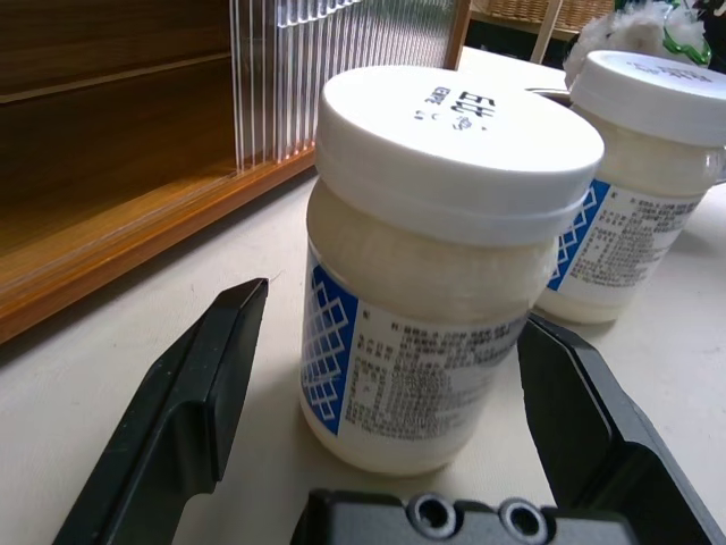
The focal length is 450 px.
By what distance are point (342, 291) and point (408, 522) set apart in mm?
46

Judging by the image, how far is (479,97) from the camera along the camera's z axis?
0.093 meters

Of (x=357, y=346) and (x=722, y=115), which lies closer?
(x=357, y=346)

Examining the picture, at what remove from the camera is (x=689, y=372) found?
169 mm

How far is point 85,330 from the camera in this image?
15.7cm

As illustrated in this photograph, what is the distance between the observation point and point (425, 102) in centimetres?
8.7

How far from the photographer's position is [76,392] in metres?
0.138

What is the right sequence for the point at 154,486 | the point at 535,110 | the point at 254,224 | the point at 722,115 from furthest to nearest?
the point at 254,224, the point at 722,115, the point at 535,110, the point at 154,486

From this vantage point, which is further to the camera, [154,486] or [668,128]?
[668,128]

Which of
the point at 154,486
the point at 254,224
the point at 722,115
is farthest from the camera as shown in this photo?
the point at 254,224

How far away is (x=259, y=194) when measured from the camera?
0.748 feet

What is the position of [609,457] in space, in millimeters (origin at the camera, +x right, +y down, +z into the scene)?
(40, 29, 71)

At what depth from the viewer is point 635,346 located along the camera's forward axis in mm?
178

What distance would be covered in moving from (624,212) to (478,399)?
0.094 m

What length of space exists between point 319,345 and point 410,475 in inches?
1.80

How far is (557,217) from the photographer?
7.7 centimetres

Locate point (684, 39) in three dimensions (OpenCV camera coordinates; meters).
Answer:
(0.169, -0.124, 0.231)

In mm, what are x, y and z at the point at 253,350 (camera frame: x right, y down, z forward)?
(-26, 18, 104)

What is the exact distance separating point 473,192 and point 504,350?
0.140 ft

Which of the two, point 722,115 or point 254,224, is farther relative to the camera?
point 254,224

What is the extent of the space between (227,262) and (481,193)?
147 millimetres

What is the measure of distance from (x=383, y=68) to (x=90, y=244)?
0.135 meters

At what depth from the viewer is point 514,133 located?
80 mm
